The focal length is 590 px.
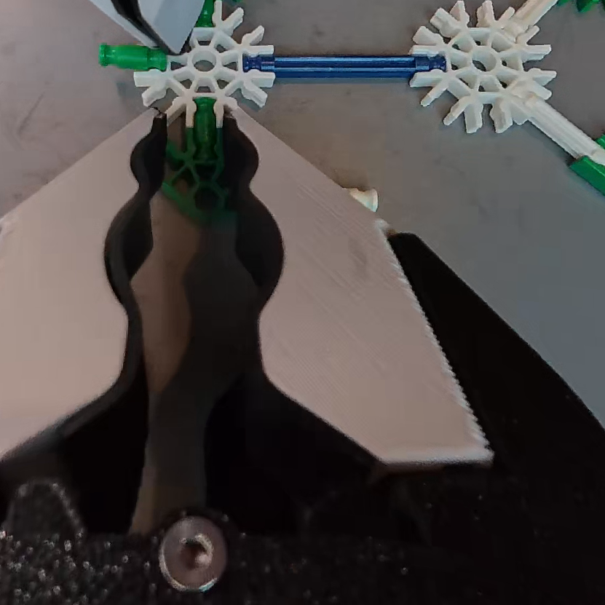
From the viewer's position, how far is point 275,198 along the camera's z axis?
104 millimetres

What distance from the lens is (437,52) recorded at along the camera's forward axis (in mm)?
158

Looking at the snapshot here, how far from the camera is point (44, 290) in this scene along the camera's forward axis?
0.267 feet

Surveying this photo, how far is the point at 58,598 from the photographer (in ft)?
0.172

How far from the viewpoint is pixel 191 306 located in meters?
0.145

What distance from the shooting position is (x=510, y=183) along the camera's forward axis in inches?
6.46

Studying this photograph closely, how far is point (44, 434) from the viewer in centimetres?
6.6

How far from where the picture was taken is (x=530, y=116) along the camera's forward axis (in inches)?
6.30
